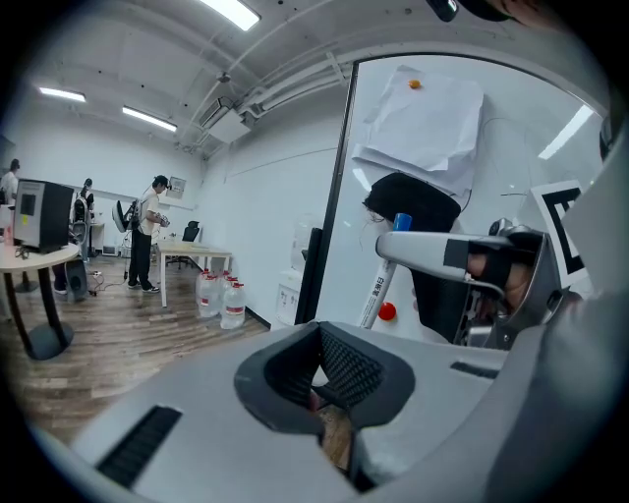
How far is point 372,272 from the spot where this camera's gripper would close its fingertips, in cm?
15.2

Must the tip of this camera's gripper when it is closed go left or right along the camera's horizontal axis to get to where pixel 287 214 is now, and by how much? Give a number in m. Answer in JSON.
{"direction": "left", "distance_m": 0.319}

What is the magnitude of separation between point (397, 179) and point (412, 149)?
88mm

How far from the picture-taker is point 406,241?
0.353ft

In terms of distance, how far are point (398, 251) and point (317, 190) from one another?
4.673 ft

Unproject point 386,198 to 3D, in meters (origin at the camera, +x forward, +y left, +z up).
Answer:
(0.185, -0.096, 0.070)

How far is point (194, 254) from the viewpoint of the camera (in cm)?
165.1

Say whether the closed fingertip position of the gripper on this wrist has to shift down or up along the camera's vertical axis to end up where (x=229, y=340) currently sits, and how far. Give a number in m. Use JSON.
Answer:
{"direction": "down", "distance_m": 0.893}

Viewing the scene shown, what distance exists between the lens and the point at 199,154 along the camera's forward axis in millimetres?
3077

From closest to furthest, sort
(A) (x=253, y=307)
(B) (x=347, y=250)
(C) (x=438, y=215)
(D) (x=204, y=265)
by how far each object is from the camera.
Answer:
1. (C) (x=438, y=215)
2. (B) (x=347, y=250)
3. (A) (x=253, y=307)
4. (D) (x=204, y=265)

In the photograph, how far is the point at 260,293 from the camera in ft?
5.645

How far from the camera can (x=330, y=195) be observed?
0.925ft

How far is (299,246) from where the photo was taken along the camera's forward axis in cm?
142.6

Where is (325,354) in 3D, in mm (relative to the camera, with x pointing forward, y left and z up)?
(90, -7, -72)

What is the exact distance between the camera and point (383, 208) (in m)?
0.188

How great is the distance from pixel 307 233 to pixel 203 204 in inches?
129.26

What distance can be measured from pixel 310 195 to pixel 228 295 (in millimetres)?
1417

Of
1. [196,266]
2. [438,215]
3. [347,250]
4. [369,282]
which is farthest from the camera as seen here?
[196,266]

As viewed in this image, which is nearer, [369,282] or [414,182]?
[414,182]

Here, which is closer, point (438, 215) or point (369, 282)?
point (438, 215)

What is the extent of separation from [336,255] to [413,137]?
0.852 feet

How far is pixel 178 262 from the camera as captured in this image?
9.292 feet

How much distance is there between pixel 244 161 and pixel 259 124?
796 mm

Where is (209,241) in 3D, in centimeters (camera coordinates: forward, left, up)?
(265.0, 216.0, 18.5)

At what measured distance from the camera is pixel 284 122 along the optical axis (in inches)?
70.79

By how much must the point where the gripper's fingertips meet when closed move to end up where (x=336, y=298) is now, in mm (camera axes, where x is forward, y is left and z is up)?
(155, -30, -35)

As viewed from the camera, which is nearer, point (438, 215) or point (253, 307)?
point (438, 215)
